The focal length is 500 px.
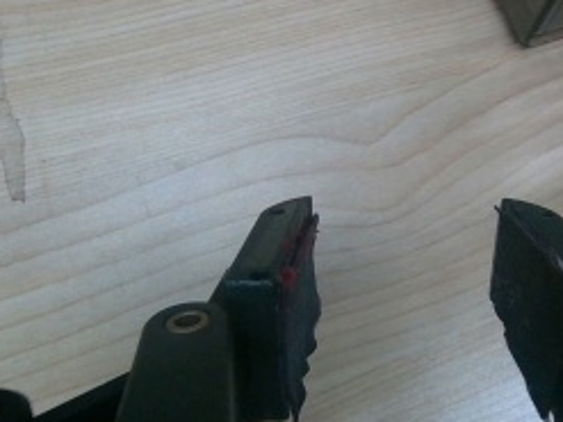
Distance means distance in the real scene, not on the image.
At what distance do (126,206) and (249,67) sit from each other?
2.61 inches

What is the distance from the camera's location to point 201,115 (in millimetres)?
184

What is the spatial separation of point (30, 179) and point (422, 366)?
0.146 m

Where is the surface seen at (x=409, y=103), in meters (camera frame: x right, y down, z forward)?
(0.047, -0.039, 0.177)

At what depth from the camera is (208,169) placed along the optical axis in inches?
7.03

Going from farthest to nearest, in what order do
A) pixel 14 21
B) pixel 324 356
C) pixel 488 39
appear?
pixel 14 21
pixel 488 39
pixel 324 356

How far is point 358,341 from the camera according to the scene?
157 millimetres

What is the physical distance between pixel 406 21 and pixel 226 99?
0.075 metres

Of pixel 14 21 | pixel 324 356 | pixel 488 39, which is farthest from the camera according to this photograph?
pixel 14 21

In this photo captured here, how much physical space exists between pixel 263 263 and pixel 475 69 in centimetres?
13.8

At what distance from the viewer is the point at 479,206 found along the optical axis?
6.47 inches

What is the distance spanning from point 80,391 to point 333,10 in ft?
0.521

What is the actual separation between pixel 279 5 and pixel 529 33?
9.4 cm

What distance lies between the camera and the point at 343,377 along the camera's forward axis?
0.507 ft

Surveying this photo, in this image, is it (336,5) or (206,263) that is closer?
(206,263)

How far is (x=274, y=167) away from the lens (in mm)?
176

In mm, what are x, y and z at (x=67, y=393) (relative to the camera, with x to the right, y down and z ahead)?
(-65, 57, 163)

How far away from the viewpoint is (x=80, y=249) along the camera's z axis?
17.6 centimetres

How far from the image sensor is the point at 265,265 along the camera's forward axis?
8.0 cm

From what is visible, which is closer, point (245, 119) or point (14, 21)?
point (245, 119)

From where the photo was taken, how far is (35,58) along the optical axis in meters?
0.197

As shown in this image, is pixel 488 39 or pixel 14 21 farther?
pixel 14 21

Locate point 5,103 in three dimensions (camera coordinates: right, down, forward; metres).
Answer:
(-0.096, -0.038, 0.193)
